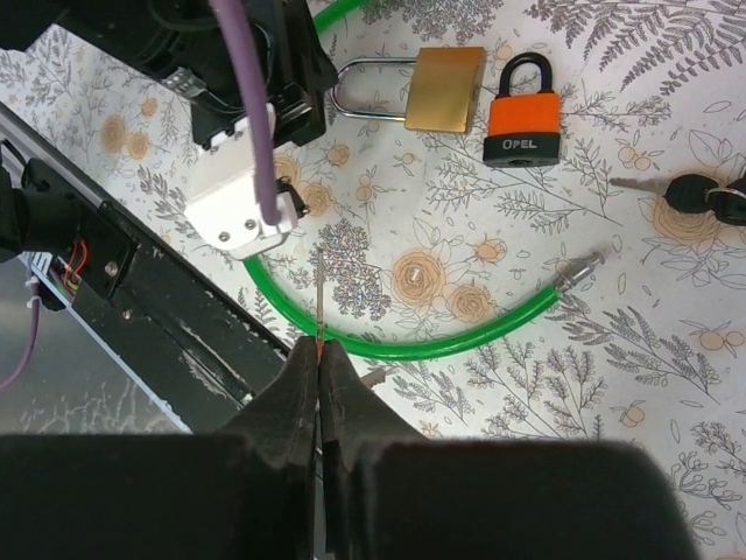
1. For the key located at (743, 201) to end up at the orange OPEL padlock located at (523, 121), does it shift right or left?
left
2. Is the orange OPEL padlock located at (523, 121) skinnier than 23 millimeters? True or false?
False
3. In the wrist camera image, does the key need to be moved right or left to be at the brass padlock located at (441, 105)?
left
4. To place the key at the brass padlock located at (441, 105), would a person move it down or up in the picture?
up
